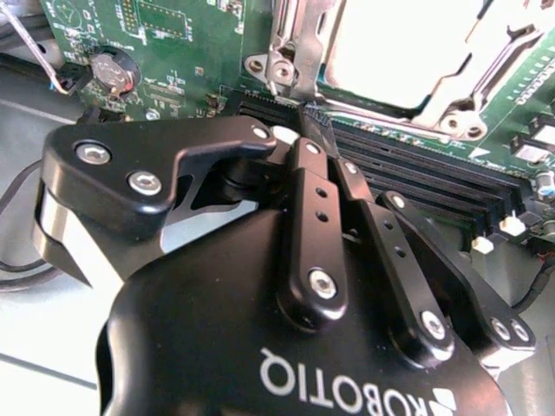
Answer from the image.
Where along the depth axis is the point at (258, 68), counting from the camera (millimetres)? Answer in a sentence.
The point at (258, 68) is at a depth of 147 mm.
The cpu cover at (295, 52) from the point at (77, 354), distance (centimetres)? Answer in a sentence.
The straight-line distance between the cpu cover at (295, 52) and the point at (77, 354) is 14.8 cm.
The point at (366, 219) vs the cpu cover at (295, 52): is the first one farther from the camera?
No.
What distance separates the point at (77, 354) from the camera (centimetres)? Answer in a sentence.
Looking through the camera, the point at (77, 354) is about 13.9 cm away.
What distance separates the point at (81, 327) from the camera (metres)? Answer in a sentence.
The depth of the point at (81, 327) is 0.144 m.
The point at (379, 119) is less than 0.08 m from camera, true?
No.
